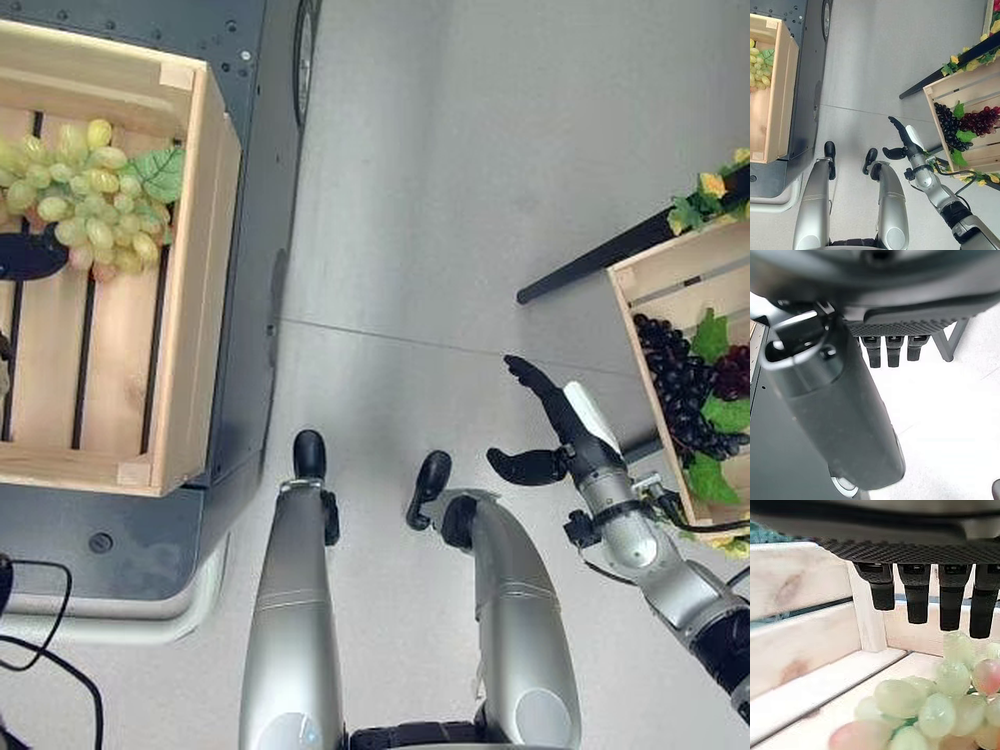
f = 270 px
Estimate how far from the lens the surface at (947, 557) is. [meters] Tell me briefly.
0.078 m, roughly.
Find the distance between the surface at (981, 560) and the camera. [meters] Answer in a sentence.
The depth is 0.076 m.
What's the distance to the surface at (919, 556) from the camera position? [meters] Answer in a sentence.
It's roughly 0.081 m from the lens.
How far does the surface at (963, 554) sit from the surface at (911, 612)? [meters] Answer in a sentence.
It comes to 0.078 m.
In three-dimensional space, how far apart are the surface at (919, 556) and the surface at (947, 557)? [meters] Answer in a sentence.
It comes to 0.008 m.
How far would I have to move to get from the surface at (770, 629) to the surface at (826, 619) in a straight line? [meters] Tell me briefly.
0.061 m or so.
